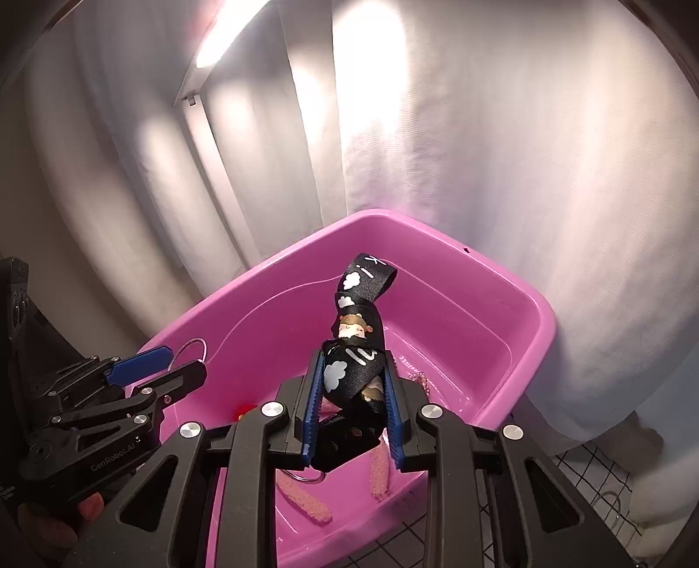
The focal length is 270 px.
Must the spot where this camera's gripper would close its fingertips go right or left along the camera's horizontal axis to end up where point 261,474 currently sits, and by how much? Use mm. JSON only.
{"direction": "left", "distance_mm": 23}

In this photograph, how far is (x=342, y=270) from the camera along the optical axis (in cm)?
33.5

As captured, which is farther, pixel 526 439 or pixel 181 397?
pixel 181 397

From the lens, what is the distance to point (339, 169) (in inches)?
13.40

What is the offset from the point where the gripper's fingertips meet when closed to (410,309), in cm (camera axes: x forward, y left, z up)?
(22.5, -7.9, 2.1)

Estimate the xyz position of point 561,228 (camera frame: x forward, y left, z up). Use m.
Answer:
(0.181, -0.189, 0.063)

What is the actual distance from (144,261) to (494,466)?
20.41 inches

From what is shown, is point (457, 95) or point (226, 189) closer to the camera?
point (457, 95)

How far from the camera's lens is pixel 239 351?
29.8 centimetres

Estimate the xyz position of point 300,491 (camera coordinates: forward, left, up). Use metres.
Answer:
(0.256, 0.061, -0.231)

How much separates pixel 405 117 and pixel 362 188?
4.50 inches

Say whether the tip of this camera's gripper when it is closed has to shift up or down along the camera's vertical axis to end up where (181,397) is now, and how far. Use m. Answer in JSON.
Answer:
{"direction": "down", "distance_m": 0.022}

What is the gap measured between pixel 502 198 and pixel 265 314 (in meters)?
0.29

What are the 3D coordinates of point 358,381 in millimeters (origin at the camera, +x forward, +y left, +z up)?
(97, -3, -31)

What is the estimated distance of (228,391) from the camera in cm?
31.2

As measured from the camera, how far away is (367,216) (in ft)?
1.00

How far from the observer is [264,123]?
13.14 inches

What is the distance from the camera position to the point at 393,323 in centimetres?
40.6

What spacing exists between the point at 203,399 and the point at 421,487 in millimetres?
283

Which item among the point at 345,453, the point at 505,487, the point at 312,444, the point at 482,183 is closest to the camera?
the point at 505,487

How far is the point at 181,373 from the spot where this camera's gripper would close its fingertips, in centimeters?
10.5

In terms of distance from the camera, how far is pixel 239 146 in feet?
1.08

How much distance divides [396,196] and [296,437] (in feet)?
0.87

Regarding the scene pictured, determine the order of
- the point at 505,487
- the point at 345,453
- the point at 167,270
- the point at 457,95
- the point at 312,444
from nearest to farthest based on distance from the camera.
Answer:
the point at 505,487 < the point at 312,444 < the point at 345,453 < the point at 457,95 < the point at 167,270

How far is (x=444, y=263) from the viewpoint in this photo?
0.866 ft

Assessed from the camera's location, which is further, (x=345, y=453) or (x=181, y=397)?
(x=181, y=397)

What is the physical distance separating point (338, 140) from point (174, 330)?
0.977 feet
